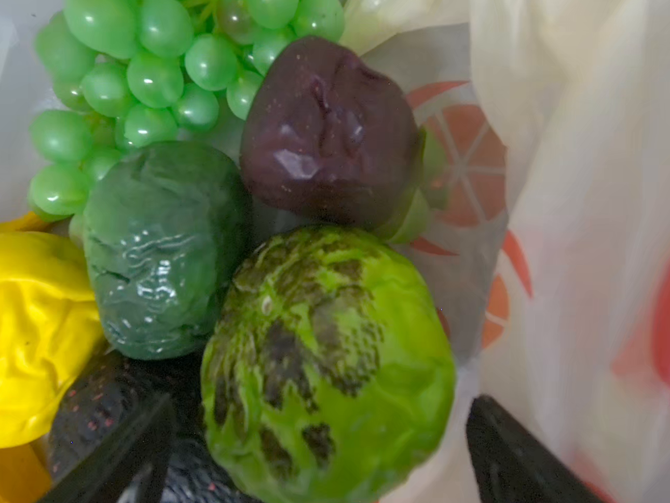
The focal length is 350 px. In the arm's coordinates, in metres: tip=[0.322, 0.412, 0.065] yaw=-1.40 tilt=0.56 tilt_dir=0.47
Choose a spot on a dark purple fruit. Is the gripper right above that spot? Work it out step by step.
Dark purple fruit: at (331, 136)
Going straight down, the gripper lands at: (318, 411)
Error right in the image ~ 0.004 m
Error up in the image ~ 0.069 m
Image right, in the arm's axes = (cos(yaw), sin(yaw)) = (cos(-1.40), sin(-1.40)) = (0.170, -0.985)
Image up, in the arm's axes = (-sin(yaw), cos(yaw)) = (0.985, 0.170)
Move = error right * image right + error up * image up = 0.004 * (0.170, -0.985) + 0.069 * (0.985, 0.170) = (0.069, 0.008) m
New position = tip + move = (0.322, 0.412) + (0.069, 0.008) = (0.391, 0.420) m
Distance to move = sqrt(0.069**2 + 0.008**2) = 0.069 m
Lined up (within 0.02 m)? 0.069 >= 0.02, so no
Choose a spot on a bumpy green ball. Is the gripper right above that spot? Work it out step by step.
Bumpy green ball: at (328, 365)
Going straight down, the gripper lands at: (318, 411)
Error right in the image ~ 0.006 m
Error up in the image ~ 0.017 m
Image right, in the arm's axes = (cos(yaw), sin(yaw)) = (cos(-1.40), sin(-1.40)) = (0.170, -0.985)
Image up, in the arm's axes = (-sin(yaw), cos(yaw)) = (0.985, 0.170)
Move = error right * image right + error up * image up = 0.006 * (0.170, -0.985) + 0.017 * (0.985, 0.170) = (0.018, -0.003) m
New position = tip + move = (0.322, 0.412) + (0.018, -0.003) = (0.340, 0.409) m
Distance to move = sqrt(0.018**2 + (-0.003)**2) = 0.018 m
Lined up (within 0.02 m)? 0.018 < 0.02, so yes
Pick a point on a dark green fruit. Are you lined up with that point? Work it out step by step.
Dark green fruit: at (168, 205)
Going straight down, the gripper lands at: (318, 411)
Error right in the image ~ -0.047 m
Error up in the image ~ 0.053 m
Image right, in the arm's axes = (cos(yaw), sin(yaw)) = (cos(-1.40), sin(-1.40)) = (0.170, -0.985)
Image up, in the arm's axes = (-sin(yaw), cos(yaw)) = (0.985, 0.170)
Move = error right * image right + error up * image up = -0.047 * (0.170, -0.985) + 0.053 * (0.985, 0.170) = (0.044, 0.055) m
New position = tip + move = (0.322, 0.412) + (0.044, 0.055) = (0.366, 0.467) m
Distance to move = sqrt(0.044**2 + 0.055**2) = 0.070 m
Lined up (within 0.02 m)? 0.070 >= 0.02, so no
